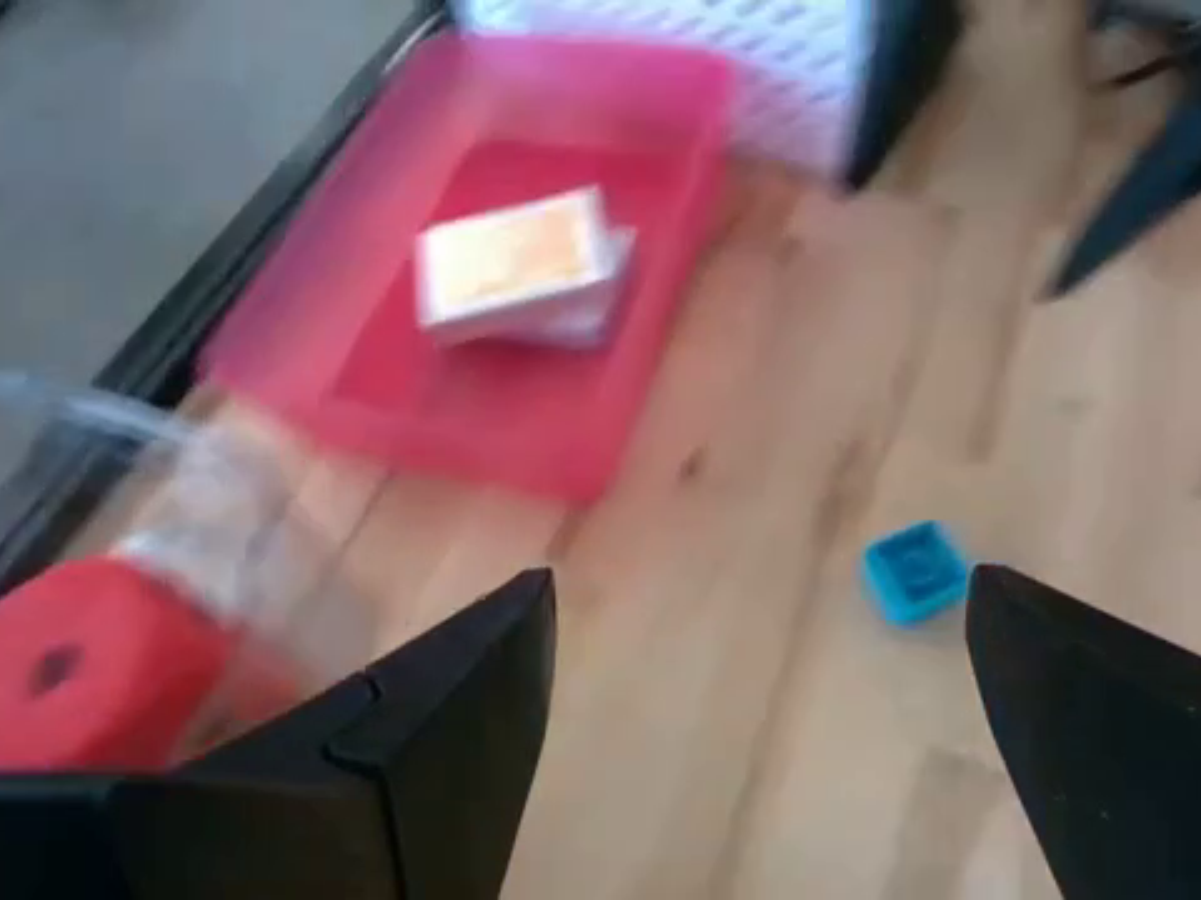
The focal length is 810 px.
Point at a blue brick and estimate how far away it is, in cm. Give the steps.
Pixel: (917, 573)
Opposite edges: (870, 594), (959, 553)
Size in the image = sqrt((959 - 870)^2 + (594 - 553)^2) = 98 px
True size ≈ 4.0 cm
Depth = focal length * true size / size in the image = 810 * 4.0 / 98 = 33.1 cm
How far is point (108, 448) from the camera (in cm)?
40.3
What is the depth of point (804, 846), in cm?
29.6
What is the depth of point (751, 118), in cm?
45.8
